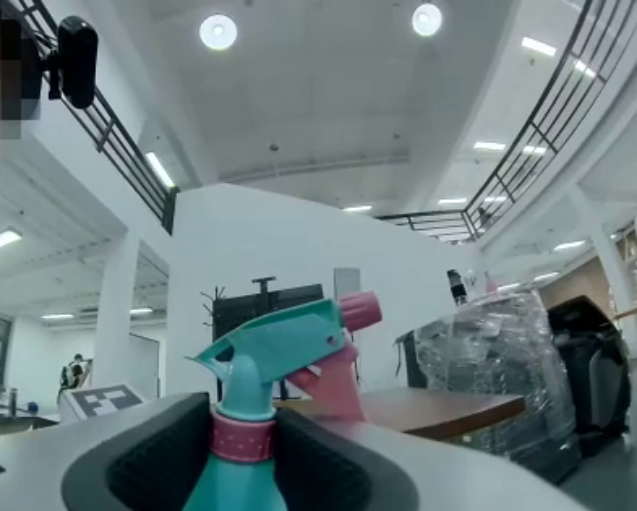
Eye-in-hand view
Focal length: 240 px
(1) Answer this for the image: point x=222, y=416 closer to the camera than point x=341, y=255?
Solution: yes
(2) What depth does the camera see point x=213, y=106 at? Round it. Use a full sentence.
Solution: The z-distance from the camera to point x=213, y=106 is 3.7 m.
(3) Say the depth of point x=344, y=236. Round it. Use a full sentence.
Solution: From the viewpoint of this photo, point x=344, y=236 is 2.9 m away.
